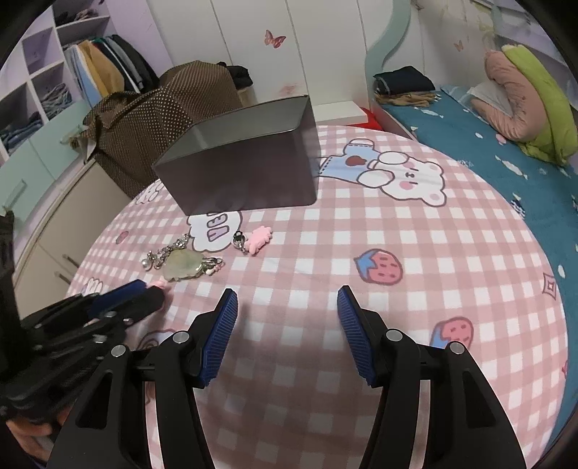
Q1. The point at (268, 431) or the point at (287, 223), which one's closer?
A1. The point at (268, 431)

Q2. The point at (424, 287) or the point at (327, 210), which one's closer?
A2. The point at (424, 287)

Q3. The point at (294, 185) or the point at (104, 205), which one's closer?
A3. The point at (294, 185)

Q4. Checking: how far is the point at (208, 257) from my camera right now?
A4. Approx. 0.177 m

